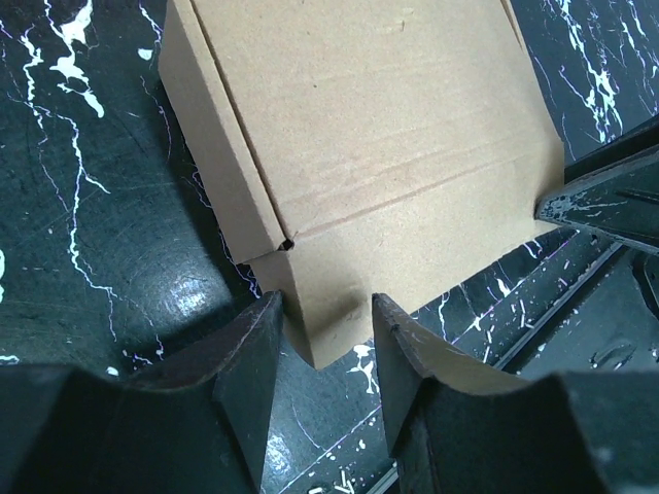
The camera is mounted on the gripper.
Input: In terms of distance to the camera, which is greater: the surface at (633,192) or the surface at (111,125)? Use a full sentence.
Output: In this photo, of the surface at (633,192) and the surface at (111,125), the more distant one is the surface at (633,192).
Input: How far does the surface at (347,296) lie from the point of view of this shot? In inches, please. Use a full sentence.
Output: The surface at (347,296) appears at a camera distance of 5.8 inches.
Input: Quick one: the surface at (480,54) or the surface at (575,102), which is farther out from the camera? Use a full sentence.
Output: Between the surface at (575,102) and the surface at (480,54), the greater distance from the camera belongs to the surface at (575,102).
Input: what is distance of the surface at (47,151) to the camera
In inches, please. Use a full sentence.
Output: The surface at (47,151) has a depth from the camera of 5.9 inches.
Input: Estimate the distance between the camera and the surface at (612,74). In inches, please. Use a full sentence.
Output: The camera is separated from the surface at (612,74) by 15.0 inches.
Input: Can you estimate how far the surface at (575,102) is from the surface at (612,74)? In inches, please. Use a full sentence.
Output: The estimated distance from the surface at (575,102) to the surface at (612,74) is 3.4 inches.
